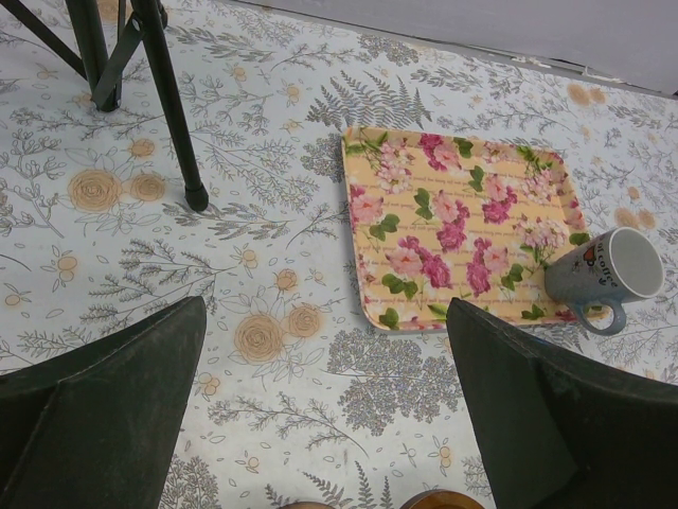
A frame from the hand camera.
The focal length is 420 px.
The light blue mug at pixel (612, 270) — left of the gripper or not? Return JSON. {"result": false}
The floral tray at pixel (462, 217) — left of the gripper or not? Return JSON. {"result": false}
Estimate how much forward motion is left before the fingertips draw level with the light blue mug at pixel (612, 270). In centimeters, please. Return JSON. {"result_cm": 14.4}
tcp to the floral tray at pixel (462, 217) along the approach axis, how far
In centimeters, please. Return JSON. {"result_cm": 23.7}
